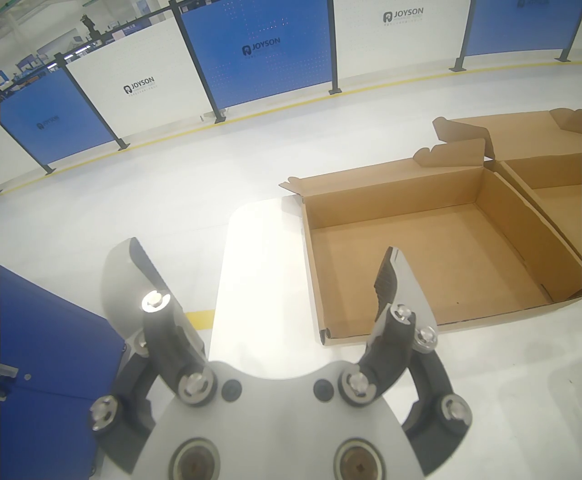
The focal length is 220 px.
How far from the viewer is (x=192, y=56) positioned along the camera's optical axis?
2432mm

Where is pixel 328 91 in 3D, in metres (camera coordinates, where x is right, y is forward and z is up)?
(0.593, 2.724, 1.895)

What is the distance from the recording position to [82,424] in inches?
32.01

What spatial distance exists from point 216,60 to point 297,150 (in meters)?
1.644

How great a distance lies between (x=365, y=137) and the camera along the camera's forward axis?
75.88 inches

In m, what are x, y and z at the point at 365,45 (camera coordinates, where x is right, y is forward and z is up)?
(0.946, 2.346, 2.213)

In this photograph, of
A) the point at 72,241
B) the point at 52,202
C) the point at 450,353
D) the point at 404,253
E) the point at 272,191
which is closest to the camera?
the point at 450,353

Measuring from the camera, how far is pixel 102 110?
2832 mm

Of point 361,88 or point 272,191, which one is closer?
point 272,191

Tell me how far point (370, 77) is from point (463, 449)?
136.11 inches

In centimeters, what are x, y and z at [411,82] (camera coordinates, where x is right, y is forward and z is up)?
(155.4, 249.7, 189.3)

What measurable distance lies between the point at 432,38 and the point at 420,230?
328.6 centimetres

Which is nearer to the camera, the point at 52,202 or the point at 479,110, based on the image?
the point at 479,110

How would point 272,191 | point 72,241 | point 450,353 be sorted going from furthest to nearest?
point 72,241 → point 272,191 → point 450,353

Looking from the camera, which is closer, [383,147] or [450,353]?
[450,353]

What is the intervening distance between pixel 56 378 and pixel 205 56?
3.167m

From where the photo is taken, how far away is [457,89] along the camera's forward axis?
7.123 ft

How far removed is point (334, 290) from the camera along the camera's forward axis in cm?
33.1

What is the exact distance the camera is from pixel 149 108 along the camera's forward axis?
288.8cm

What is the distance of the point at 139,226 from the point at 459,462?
2.168 m

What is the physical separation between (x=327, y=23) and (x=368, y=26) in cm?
44.5

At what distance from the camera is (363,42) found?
7.611 feet

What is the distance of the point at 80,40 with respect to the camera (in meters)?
2.247
